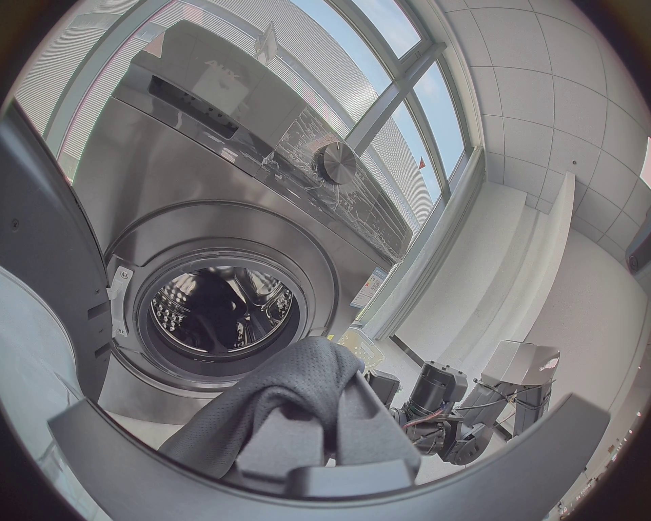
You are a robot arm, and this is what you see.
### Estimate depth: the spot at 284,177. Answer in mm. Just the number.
205

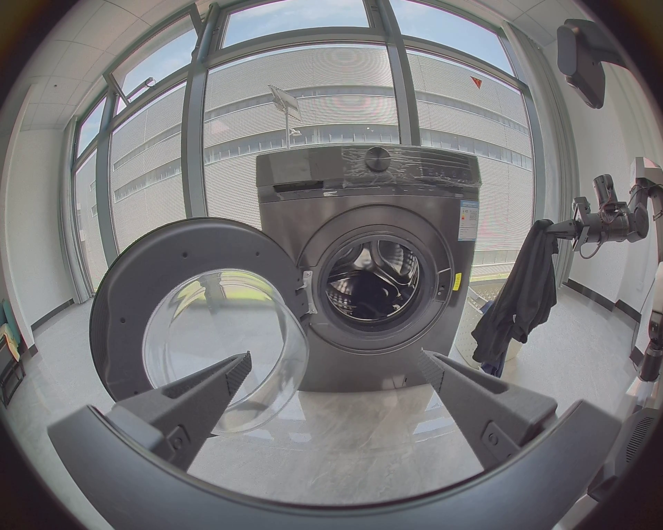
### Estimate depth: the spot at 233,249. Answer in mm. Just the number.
279

